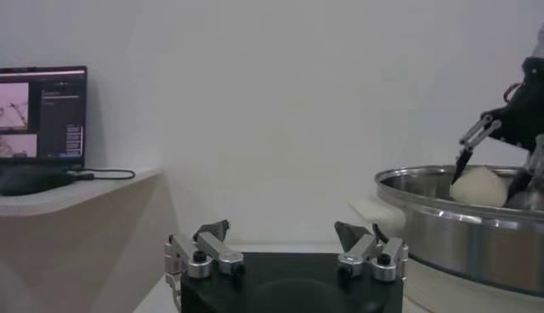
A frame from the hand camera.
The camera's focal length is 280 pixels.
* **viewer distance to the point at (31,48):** 0.737m
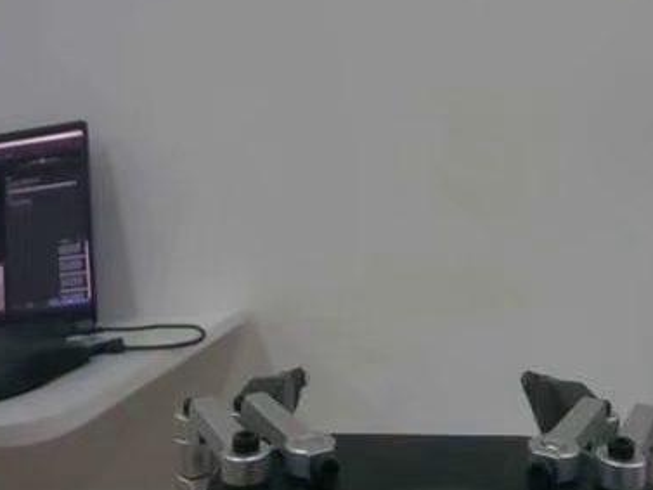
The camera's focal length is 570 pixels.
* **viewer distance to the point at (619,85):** 0.607m
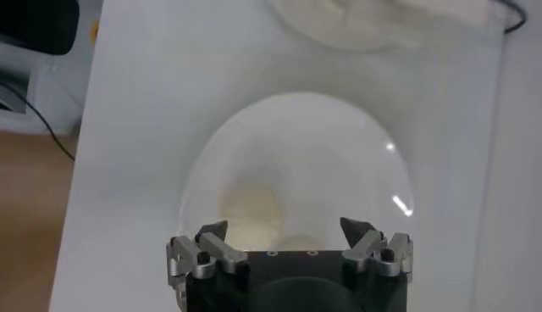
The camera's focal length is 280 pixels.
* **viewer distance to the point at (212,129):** 0.345m
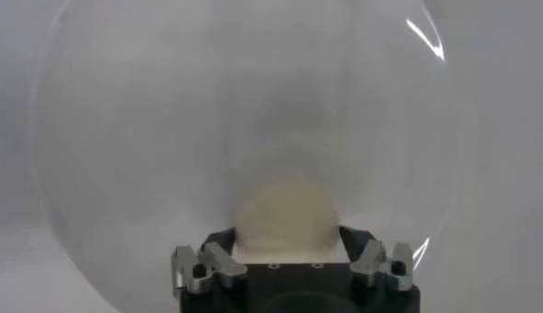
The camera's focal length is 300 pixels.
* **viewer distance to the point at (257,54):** 0.224m
